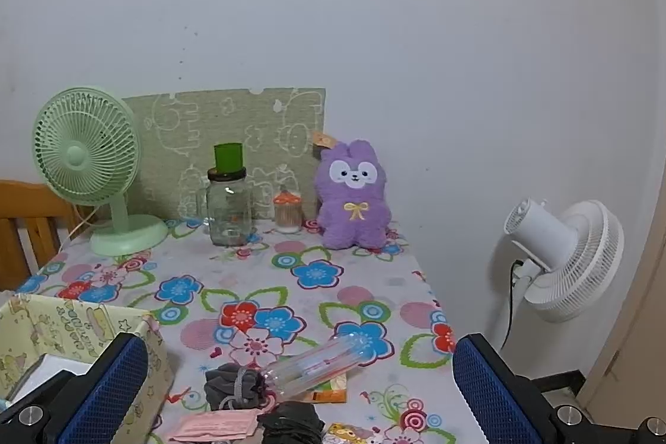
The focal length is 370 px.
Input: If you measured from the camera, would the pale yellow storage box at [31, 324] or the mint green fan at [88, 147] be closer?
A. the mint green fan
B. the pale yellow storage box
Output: B.
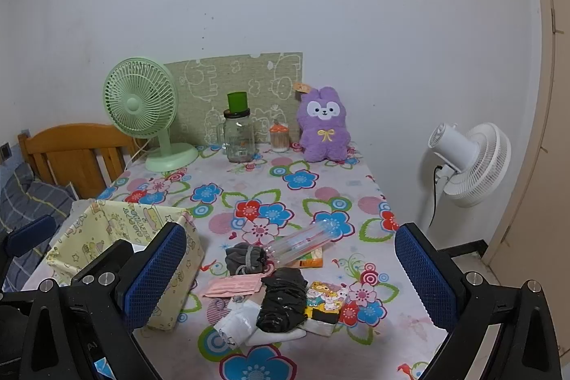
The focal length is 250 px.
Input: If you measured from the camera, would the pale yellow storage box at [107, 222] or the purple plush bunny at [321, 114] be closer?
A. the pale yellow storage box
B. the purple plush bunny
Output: A.
